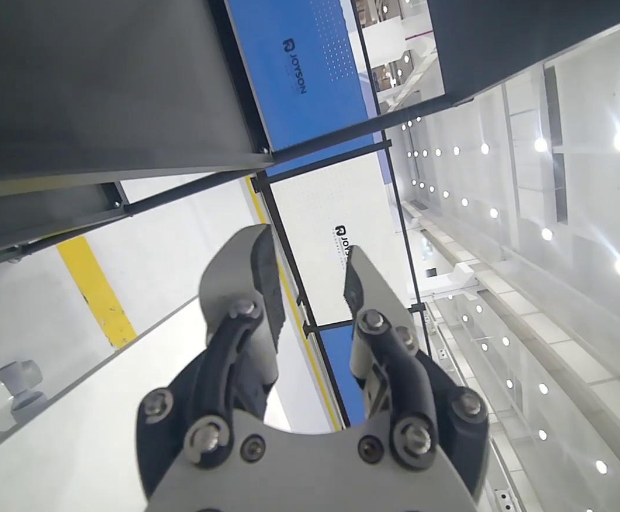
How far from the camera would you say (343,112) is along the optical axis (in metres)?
2.113

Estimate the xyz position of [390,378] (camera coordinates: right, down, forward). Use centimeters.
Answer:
(2.1, 3.2, 7.3)

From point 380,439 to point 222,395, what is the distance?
0.126 ft

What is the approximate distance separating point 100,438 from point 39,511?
2.64 inches

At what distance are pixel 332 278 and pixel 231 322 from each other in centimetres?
251.5

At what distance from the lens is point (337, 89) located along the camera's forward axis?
2.068m

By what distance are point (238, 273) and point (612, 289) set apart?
621.5cm

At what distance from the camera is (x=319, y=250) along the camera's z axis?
2.510 metres

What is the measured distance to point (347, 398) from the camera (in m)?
3.024

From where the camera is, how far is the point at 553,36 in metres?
0.192

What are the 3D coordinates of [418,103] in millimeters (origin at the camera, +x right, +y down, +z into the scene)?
(179, -252, 450)

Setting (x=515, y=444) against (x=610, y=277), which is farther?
(x=515, y=444)

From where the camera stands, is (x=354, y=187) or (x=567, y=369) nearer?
(x=354, y=187)

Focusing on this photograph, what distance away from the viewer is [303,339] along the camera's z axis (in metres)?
2.684

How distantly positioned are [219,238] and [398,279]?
1.595 m

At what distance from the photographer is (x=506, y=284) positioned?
5.837 meters

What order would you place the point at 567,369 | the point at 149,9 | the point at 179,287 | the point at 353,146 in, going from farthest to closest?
the point at 567,369
the point at 353,146
the point at 179,287
the point at 149,9

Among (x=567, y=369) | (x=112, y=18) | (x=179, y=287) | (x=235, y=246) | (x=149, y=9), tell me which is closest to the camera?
(x=235, y=246)

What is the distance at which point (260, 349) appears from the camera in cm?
8.8

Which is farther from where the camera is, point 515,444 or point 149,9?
point 515,444

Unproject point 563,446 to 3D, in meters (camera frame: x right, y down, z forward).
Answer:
(4.781, 3.622, 4.818)

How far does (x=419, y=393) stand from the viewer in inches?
2.65

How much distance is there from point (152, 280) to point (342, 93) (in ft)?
6.080
